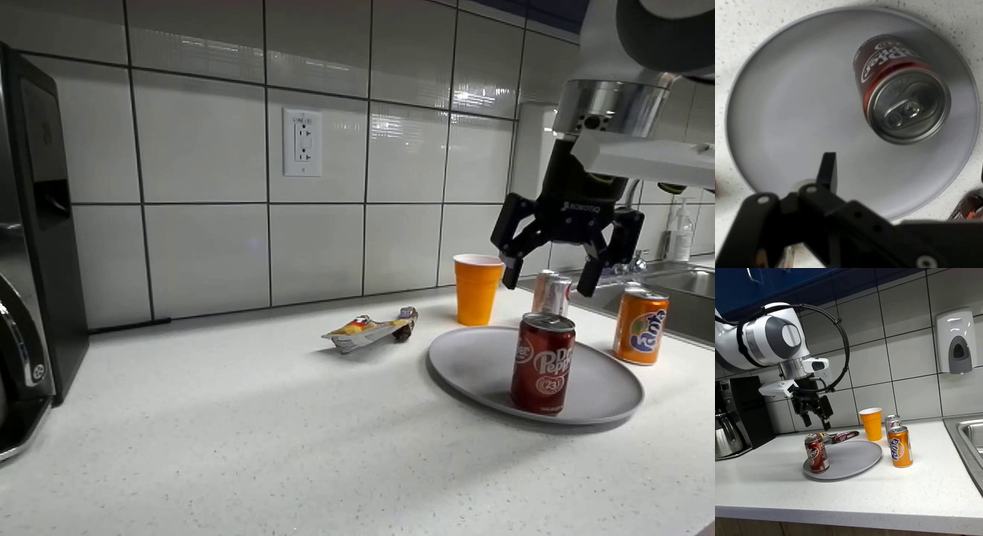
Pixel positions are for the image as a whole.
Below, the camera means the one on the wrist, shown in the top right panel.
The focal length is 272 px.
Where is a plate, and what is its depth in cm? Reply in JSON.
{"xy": [793, 112], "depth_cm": 27.9}
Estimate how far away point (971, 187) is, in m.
0.36
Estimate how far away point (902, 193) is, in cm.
34.8
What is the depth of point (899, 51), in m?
0.19
